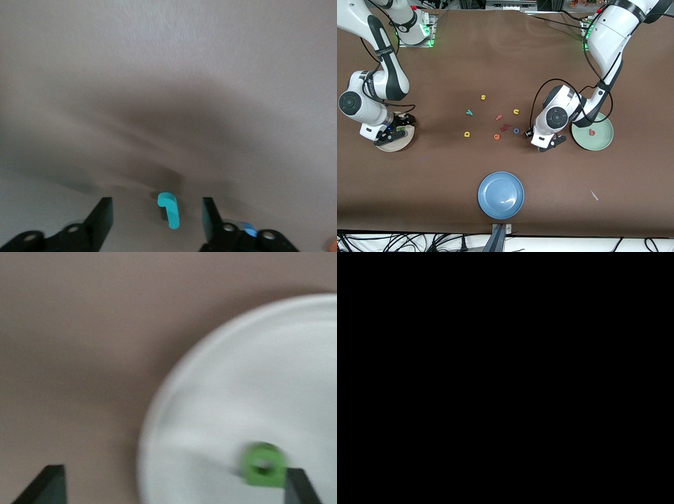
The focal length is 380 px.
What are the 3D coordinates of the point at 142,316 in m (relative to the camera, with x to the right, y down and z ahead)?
(-0.014, -0.035, 0.214)

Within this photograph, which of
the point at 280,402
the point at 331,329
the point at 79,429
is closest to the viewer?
the point at 331,329

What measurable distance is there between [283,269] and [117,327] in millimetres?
97

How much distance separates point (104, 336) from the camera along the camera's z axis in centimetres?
22.1

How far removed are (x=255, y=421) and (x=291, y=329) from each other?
0.06 metres

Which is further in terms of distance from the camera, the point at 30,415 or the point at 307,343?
the point at 30,415

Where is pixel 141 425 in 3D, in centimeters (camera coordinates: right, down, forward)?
(-1.5, 2.8, 23.5)

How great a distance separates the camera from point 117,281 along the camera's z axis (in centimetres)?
21.0

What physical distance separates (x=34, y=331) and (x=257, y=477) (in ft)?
0.50

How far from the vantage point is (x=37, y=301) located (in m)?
0.22

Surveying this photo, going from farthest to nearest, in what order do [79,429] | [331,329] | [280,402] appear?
[79,429]
[280,402]
[331,329]

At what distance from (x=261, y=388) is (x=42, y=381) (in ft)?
0.42

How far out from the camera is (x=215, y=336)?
0.615 ft

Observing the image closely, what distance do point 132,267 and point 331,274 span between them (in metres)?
0.11

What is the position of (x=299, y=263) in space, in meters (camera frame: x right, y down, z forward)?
(0.070, -0.061, 0.193)

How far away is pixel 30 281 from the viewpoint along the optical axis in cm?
21.7

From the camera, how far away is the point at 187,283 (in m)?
0.20

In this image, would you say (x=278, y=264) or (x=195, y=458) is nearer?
(x=278, y=264)

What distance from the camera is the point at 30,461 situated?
0.831 feet

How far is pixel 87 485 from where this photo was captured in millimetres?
253

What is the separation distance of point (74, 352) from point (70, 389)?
0.02 meters

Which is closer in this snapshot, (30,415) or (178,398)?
(178,398)

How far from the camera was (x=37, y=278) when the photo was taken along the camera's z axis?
21.6cm
